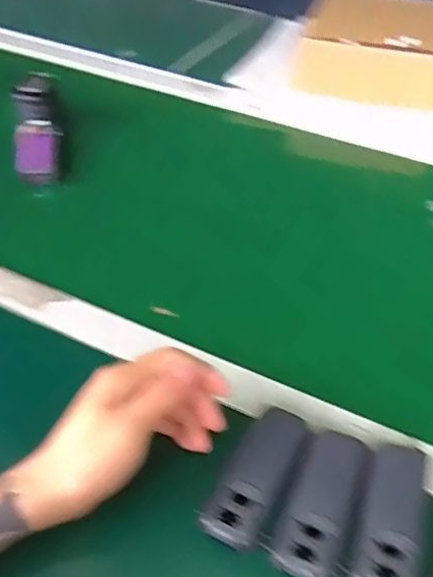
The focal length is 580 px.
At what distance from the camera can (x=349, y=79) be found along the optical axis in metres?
0.775

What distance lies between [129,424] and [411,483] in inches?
7.71

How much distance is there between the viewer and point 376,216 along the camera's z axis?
913 millimetres

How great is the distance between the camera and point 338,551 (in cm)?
35.4

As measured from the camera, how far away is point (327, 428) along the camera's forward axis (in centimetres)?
41.5

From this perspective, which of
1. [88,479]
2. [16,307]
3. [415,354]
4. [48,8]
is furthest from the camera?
[48,8]

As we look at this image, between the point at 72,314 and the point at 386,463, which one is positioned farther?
the point at 72,314

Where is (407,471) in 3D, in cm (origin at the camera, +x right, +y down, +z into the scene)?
(13.2, 12.7, 39.1)

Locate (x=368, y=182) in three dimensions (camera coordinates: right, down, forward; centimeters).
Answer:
(23.2, -15.9, 91.0)

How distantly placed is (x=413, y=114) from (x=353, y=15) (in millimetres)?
172

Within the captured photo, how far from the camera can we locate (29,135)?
2.243 ft

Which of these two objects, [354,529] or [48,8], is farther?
[48,8]

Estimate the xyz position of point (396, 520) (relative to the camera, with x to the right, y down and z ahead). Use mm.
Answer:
(118, 152, 366)

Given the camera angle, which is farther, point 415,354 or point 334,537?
point 415,354

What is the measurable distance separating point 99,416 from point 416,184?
0.695 metres

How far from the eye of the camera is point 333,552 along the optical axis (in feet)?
1.155

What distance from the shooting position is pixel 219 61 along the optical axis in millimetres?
938

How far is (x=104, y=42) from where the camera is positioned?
1265 mm

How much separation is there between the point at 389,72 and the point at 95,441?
63.5cm

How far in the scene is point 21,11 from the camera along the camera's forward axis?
3.774 ft

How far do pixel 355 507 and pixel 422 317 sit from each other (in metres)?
0.632

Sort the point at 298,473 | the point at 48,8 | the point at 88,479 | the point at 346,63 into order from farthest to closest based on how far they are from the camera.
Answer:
the point at 48,8 > the point at 346,63 > the point at 298,473 > the point at 88,479

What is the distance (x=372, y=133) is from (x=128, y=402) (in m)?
0.555
